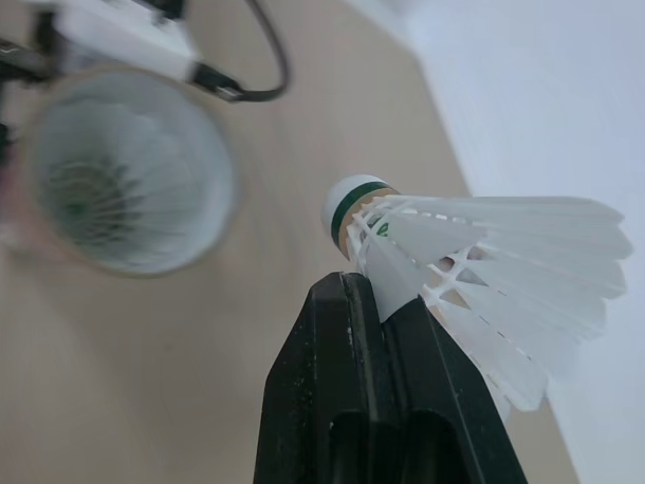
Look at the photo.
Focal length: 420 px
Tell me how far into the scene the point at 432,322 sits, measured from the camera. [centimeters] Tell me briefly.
The point at 432,322 lies at roughly 6.8 centimeters from the camera.
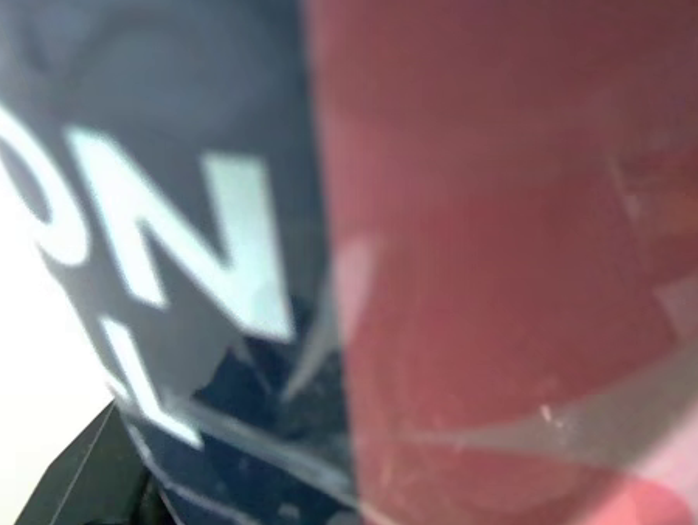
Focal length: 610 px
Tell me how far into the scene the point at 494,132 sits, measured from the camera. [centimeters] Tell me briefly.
The point at 494,132 lies at roughly 3.9 centimeters from the camera.
